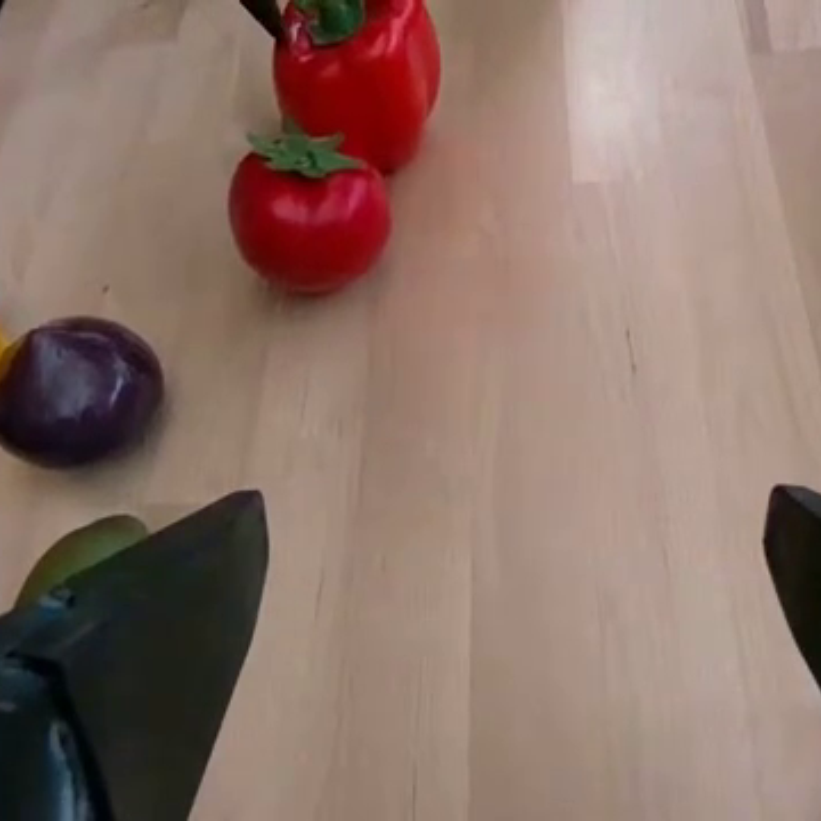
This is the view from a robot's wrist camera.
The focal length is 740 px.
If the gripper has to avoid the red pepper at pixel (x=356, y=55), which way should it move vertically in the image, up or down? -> Down.
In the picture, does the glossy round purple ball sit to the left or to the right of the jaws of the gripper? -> Left.
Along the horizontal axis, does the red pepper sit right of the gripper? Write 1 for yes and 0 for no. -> 0
